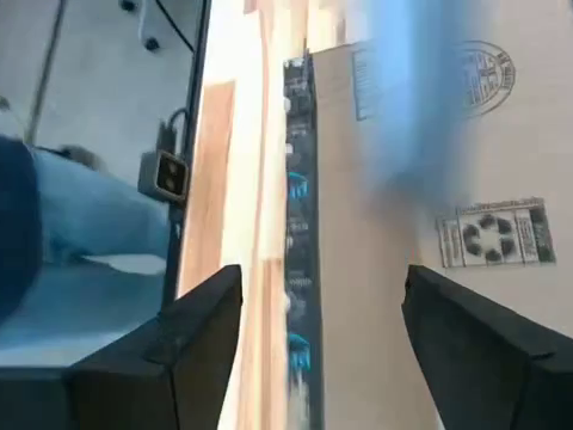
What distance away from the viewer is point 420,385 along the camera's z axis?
0.292 metres

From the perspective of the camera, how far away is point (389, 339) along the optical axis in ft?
1.016

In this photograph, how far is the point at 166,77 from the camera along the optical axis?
5.906 ft

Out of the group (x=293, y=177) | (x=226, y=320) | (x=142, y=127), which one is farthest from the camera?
(x=142, y=127)

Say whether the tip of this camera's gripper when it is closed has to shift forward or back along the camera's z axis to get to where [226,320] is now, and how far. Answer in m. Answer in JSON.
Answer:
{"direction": "back", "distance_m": 0.024}

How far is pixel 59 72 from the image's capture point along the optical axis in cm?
219.5

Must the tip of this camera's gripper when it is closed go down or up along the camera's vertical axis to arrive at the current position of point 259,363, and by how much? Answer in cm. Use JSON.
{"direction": "down", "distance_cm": 11.6}

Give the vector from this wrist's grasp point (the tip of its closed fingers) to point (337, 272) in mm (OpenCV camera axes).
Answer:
(34, 33, 234)

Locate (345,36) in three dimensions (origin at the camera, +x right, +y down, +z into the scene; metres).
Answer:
(0.063, -0.189, 0.410)

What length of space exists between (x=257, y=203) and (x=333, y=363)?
0.557 ft

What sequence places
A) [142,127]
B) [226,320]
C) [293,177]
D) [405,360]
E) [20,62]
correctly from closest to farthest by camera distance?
[226,320]
[405,360]
[293,177]
[142,127]
[20,62]

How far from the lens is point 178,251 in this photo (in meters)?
0.424

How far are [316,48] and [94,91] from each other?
1.945 m

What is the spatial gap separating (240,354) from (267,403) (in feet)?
0.163

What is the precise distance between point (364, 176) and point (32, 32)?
2911 millimetres

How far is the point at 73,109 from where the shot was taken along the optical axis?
6.710ft

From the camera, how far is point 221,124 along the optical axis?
0.448m

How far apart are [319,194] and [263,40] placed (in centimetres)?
21.4

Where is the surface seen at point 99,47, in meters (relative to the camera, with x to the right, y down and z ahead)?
(-1.015, -0.912, 2.098)

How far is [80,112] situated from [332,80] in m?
1.993

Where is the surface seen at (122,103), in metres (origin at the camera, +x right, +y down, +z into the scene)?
(-0.801, -0.544, 1.889)

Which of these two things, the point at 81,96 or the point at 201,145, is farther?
the point at 81,96

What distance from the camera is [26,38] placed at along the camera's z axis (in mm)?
2459

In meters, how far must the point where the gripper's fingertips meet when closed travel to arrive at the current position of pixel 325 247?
0.246

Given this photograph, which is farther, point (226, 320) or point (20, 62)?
point (20, 62)

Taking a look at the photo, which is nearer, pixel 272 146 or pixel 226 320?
pixel 226 320

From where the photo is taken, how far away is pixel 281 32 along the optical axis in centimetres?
44.9
